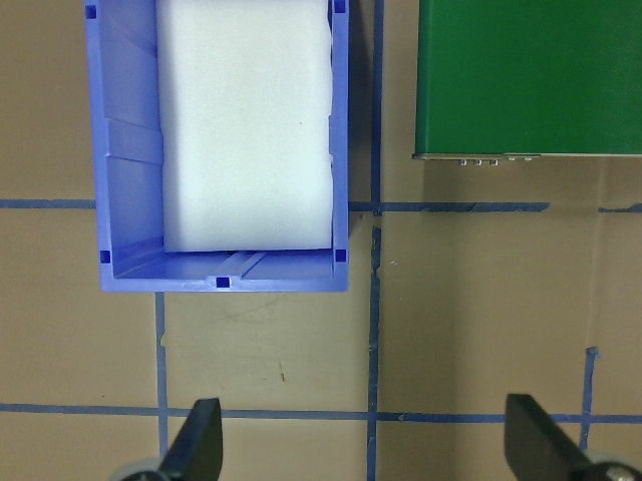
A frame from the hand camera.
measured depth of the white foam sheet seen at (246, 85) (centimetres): 45.9
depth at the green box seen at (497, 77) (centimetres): 41.2
